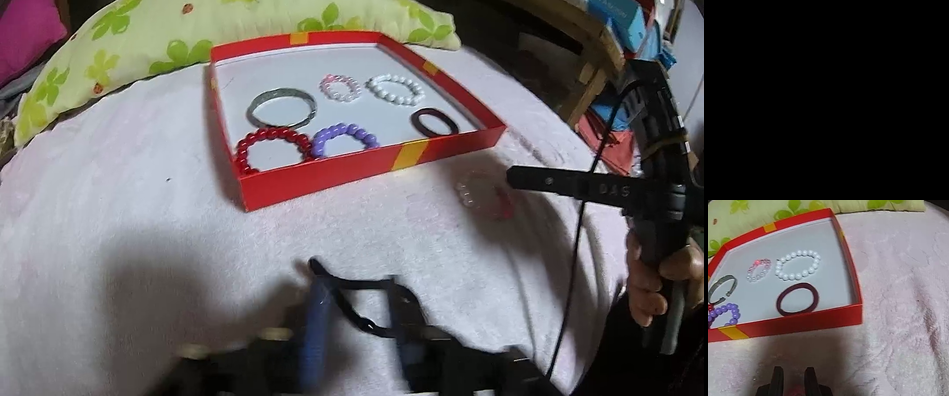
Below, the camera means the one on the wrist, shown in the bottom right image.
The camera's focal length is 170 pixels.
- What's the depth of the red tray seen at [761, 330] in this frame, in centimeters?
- Estimated at 16.1 cm.
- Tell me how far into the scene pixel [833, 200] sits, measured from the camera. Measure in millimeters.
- Somewhere near 342 mm.
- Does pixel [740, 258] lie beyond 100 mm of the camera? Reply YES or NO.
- YES
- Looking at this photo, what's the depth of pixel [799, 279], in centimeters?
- Estimated at 21.8 cm.
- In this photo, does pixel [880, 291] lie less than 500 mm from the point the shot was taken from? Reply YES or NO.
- YES
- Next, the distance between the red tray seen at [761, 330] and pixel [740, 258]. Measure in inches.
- Around 8.5 in.
